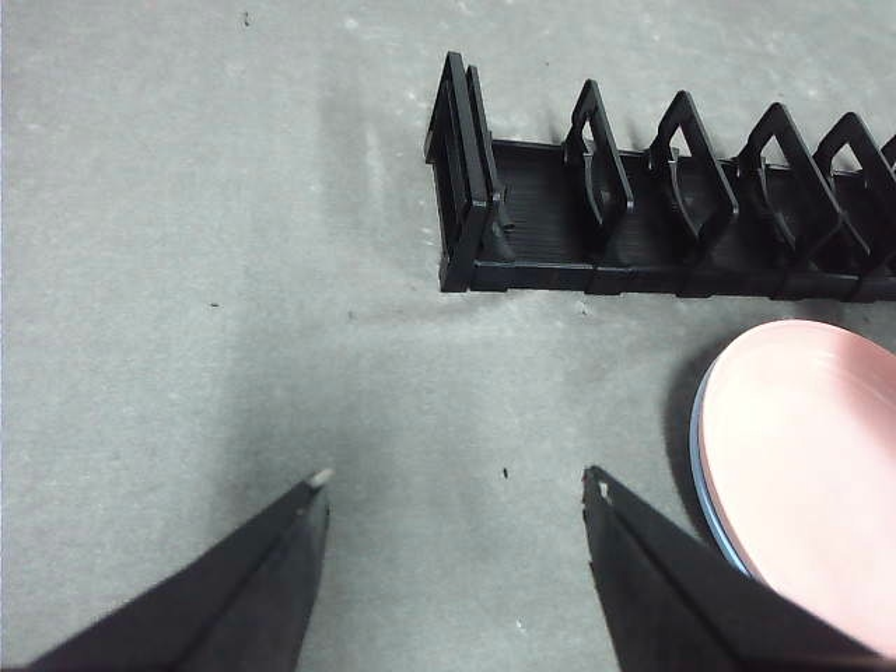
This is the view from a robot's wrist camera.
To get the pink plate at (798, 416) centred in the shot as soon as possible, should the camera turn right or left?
right
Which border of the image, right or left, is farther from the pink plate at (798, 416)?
left
